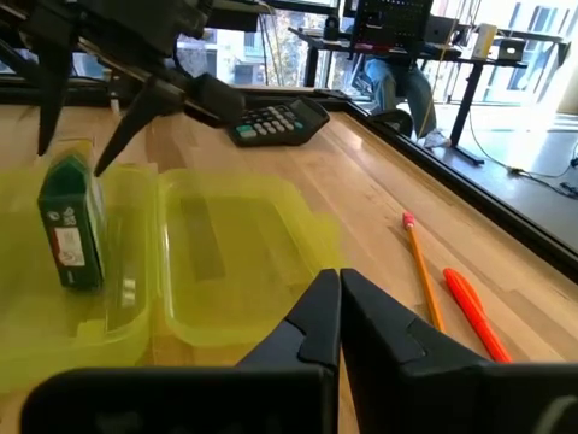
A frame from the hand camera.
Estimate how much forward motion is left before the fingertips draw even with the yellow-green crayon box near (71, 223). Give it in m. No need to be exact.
0.14
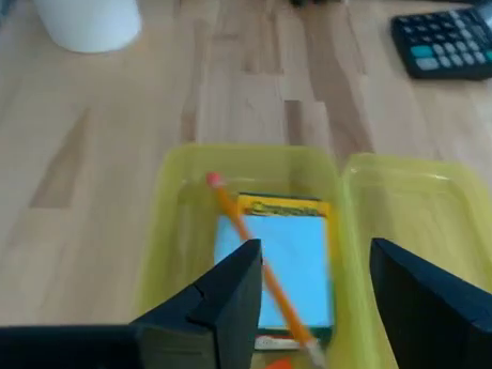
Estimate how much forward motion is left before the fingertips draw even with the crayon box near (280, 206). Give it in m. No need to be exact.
0.15
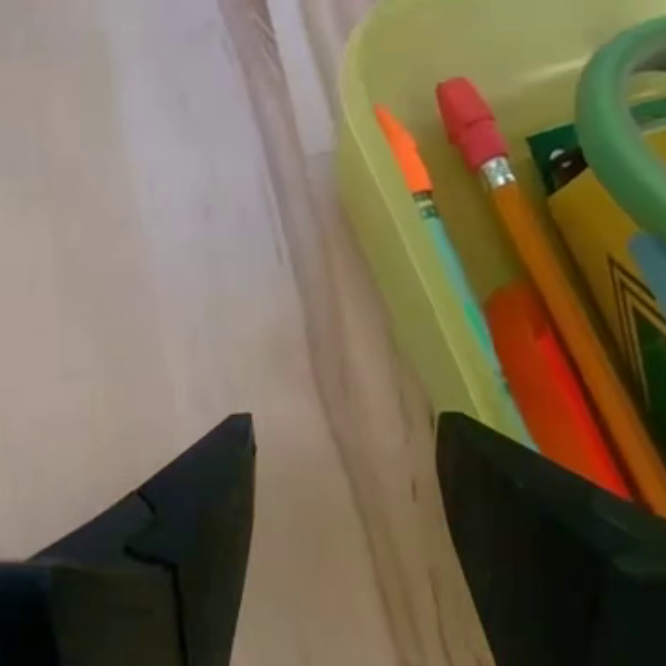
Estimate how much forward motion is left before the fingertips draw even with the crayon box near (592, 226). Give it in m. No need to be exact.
0.03
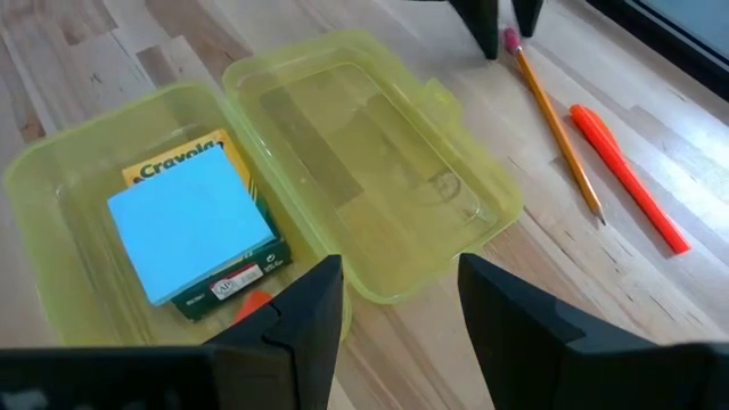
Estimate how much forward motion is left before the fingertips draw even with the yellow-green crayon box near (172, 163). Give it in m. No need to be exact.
0.14
